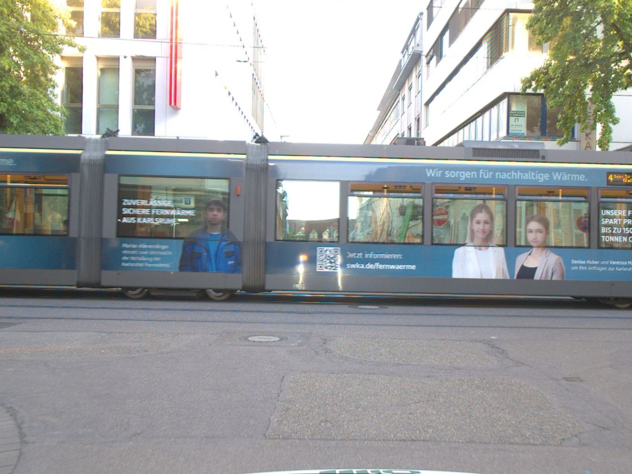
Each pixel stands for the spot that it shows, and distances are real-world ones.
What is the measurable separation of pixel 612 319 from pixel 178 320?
27.0ft

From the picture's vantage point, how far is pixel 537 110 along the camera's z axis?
27670 millimetres

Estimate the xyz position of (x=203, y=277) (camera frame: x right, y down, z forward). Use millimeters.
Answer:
(-2345, 816, 13427)

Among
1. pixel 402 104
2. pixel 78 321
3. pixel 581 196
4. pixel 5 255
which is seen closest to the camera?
pixel 78 321

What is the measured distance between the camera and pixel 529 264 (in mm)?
13423

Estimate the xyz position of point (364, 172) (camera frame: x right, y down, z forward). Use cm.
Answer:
(103, -130, 1349)

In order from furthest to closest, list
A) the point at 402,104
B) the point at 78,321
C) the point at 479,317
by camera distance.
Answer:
the point at 402,104 → the point at 479,317 → the point at 78,321

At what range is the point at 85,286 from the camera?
1343 cm

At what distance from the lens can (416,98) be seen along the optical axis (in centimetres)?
4777

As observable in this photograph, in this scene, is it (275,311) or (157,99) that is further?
(157,99)

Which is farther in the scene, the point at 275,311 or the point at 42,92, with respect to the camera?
the point at 42,92

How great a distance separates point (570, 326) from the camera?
11.2 meters

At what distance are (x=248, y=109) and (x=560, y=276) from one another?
89.1ft

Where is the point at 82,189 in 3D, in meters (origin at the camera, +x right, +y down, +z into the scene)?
(-4.86, -0.94, 13.44)

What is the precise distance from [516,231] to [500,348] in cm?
524

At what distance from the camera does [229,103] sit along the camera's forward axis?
29362mm

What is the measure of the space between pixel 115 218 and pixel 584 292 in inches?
394

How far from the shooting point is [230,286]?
13420 mm

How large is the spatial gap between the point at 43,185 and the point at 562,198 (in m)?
12.8

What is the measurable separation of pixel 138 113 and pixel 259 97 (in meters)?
20.5

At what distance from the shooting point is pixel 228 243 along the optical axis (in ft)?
44.0

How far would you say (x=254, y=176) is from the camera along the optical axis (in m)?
13.5

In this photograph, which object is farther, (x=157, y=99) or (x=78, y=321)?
(x=157, y=99)
